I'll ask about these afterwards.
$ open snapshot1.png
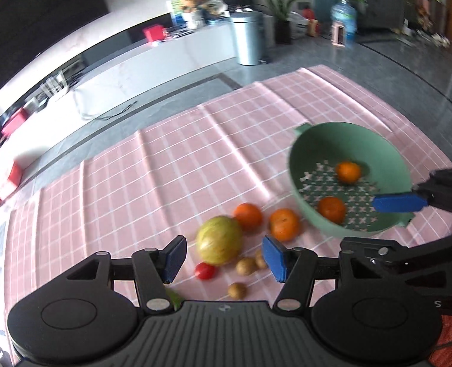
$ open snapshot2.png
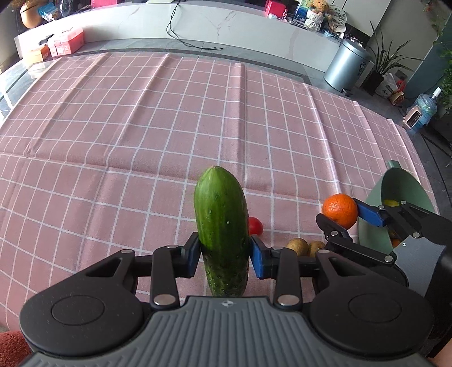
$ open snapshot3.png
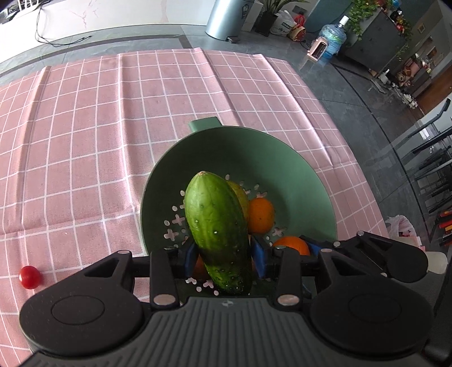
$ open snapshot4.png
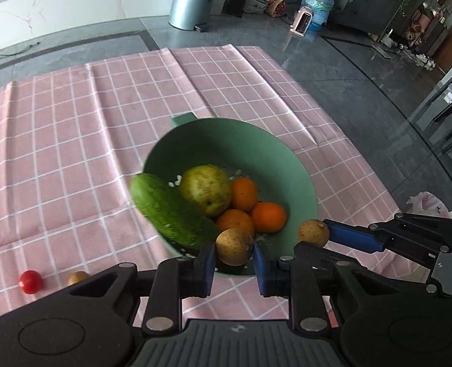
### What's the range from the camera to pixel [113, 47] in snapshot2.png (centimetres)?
About 110.8 cm from the camera.

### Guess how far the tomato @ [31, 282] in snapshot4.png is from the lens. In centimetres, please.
20.5 cm from the camera.

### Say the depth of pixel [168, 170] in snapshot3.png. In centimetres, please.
That's 18.7 cm.

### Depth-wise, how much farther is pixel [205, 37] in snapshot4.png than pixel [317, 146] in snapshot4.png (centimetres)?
The gap is 92.0 cm.

